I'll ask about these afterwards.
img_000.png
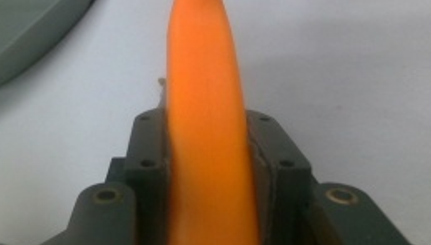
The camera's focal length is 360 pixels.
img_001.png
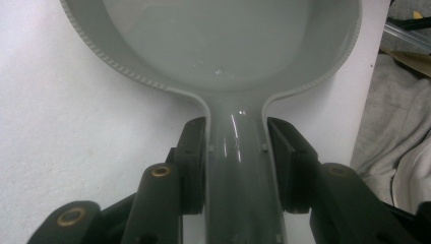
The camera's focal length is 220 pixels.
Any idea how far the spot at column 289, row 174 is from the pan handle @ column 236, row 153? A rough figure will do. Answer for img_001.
Around 21 mm.
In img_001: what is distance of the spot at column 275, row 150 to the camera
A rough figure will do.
Around 86 mm.
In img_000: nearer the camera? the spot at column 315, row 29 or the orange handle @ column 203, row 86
The orange handle @ column 203, row 86.
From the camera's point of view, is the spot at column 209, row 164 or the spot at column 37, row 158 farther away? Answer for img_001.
The spot at column 37, row 158.
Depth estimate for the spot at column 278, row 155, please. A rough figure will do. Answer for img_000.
Around 80 mm.
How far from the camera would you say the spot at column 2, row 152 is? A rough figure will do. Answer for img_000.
Around 222 mm.
